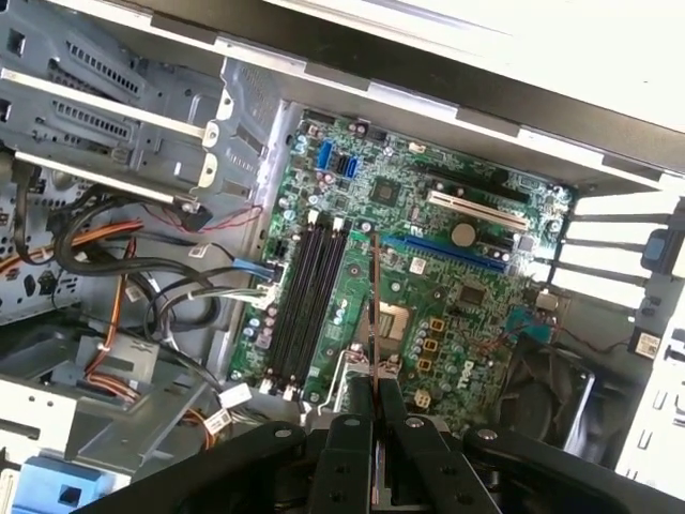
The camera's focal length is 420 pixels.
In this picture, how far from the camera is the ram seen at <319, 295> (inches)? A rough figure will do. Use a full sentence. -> The picture puts the ram seen at <319, 295> at a depth of 14 inches.
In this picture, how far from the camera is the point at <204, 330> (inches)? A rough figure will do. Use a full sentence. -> The picture puts the point at <204, 330> at a depth of 15 inches.
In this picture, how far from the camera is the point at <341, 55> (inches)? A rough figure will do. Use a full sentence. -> The picture puts the point at <341, 55> at a depth of 8 inches.
